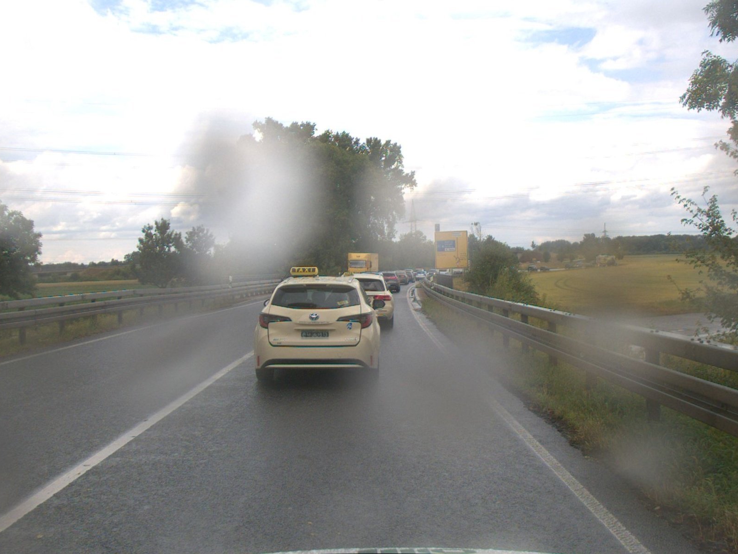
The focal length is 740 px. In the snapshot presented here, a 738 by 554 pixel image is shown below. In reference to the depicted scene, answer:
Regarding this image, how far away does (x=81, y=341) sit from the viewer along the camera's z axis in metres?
16.5

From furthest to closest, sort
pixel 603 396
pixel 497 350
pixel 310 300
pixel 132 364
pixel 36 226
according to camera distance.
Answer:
1. pixel 36 226
2. pixel 497 350
3. pixel 132 364
4. pixel 310 300
5. pixel 603 396

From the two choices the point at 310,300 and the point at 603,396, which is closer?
the point at 603,396

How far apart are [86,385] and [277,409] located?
10.9ft

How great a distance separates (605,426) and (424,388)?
349 centimetres

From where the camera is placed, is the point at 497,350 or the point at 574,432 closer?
the point at 574,432

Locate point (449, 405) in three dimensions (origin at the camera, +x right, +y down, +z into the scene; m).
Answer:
(0.94, 1.43, 8.72)

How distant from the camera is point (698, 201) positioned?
9001 mm

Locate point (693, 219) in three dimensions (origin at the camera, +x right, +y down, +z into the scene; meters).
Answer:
(3.67, -0.62, 8.36)

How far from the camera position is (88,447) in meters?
6.69

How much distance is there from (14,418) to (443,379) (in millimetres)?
5699

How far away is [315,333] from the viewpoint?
9.70 meters

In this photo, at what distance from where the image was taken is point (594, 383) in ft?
29.9

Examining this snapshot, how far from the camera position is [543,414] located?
8123 mm

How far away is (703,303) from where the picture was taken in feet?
29.7

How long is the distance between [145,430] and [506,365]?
6213 millimetres

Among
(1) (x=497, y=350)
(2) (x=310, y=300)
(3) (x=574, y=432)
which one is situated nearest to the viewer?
(3) (x=574, y=432)

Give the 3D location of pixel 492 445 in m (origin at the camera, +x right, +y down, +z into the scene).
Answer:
(1.12, 1.46, 6.77)

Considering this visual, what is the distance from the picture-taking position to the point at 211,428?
7309mm

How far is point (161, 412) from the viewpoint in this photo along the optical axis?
813cm

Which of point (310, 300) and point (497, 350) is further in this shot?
point (497, 350)

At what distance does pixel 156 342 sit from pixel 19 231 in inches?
1549

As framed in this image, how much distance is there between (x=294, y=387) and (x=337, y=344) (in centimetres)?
83
